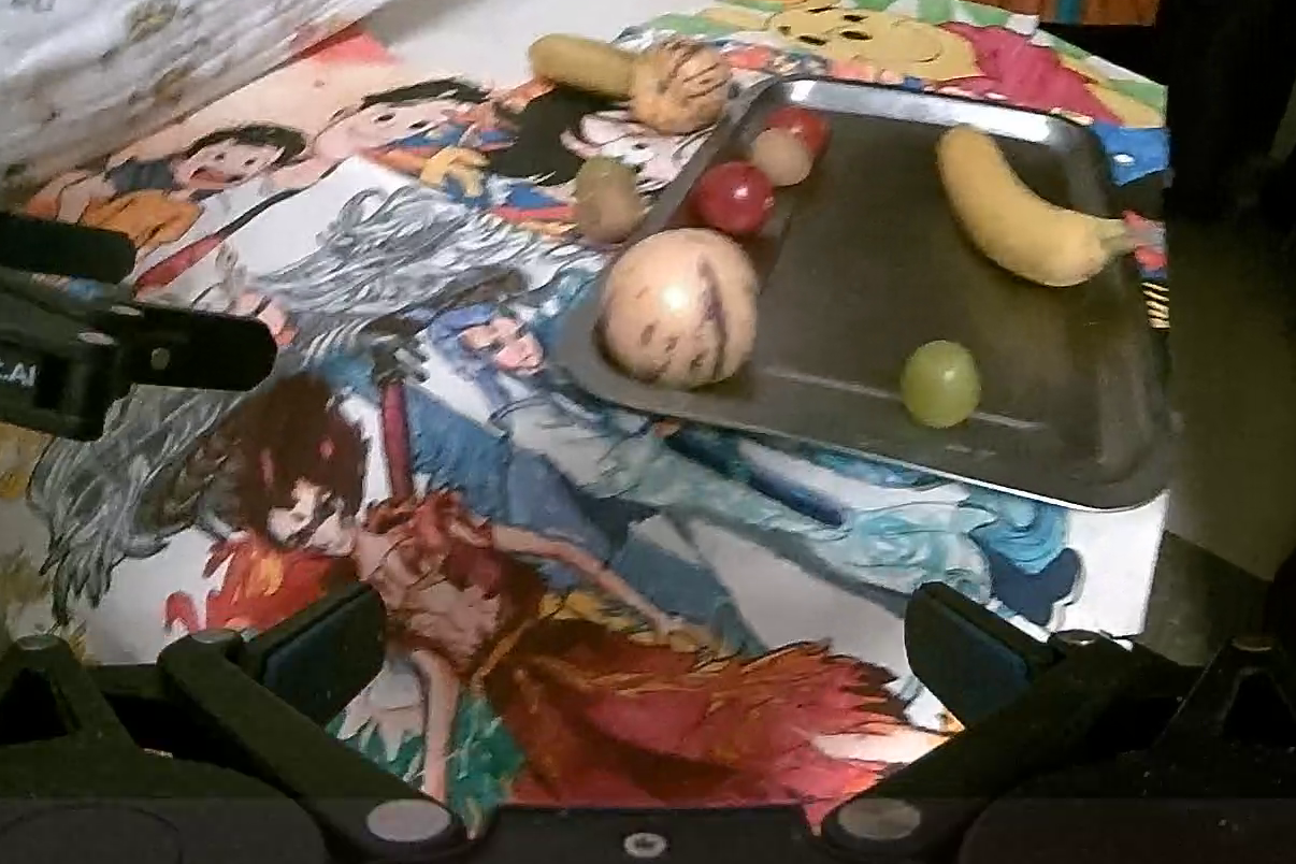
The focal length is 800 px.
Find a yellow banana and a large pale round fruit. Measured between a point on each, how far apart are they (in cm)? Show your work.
Yellow banana: at (1013, 215), depth ~ 29.2 cm
Large pale round fruit: at (680, 306), depth ~ 23.7 cm
Offset across the image ~ 14.5 cm
Depth offset = 29.2 - 23.7 = 5.5 cm
Straight-line distance = sqrt(offset across the image**2 + depth offset**2) = sqrt(14.5**2 + 5.5**2) = 15.5 cm
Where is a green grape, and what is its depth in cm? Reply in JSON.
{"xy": [940, 384], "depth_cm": 23.4}
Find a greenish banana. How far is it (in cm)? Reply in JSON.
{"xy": [578, 61], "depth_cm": 43.7}
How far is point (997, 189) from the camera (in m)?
0.307
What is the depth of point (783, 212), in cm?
34.9
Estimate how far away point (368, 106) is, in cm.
44.7
